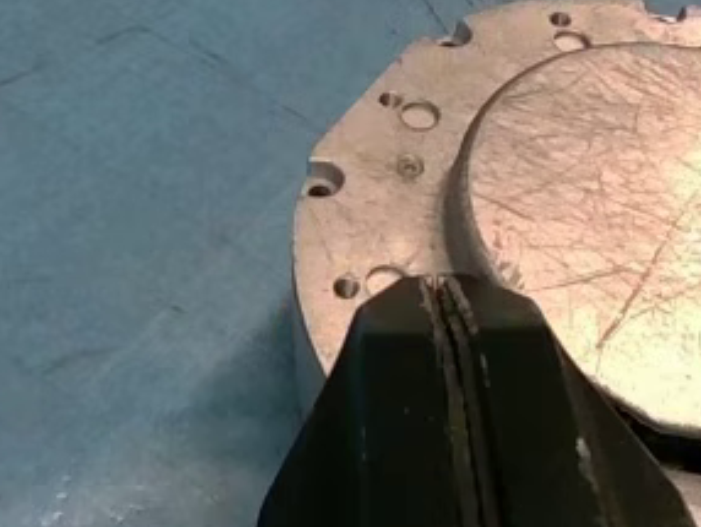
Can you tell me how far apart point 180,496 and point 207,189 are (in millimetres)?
53

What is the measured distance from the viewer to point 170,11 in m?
0.185

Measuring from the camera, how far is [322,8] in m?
0.194

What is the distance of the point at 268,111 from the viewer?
0.173 metres

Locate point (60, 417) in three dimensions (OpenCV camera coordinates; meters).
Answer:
(-0.038, 0.020, 0.129)

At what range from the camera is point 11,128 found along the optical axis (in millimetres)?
159

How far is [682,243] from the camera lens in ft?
0.344

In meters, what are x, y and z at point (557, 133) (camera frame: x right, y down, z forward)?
(0.025, -0.015, 0.114)

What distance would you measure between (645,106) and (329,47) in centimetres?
8.4

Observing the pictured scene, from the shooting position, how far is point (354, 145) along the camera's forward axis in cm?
11.9

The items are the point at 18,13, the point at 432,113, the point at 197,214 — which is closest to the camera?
the point at 432,113

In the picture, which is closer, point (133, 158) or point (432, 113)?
point (432, 113)

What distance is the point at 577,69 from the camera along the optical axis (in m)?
0.121

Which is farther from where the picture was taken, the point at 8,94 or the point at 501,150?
the point at 8,94

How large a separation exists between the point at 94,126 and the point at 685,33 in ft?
0.314

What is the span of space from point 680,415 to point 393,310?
0.095ft

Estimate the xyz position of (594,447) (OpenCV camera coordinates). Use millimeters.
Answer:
(18, 14, 73)

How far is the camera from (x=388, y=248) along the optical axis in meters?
0.110

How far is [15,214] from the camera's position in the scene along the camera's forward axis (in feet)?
0.487

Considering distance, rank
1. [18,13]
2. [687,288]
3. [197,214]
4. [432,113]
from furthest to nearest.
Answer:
[18,13]
[197,214]
[432,113]
[687,288]

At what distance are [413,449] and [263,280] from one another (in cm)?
8.1

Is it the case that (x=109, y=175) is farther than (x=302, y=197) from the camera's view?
Yes
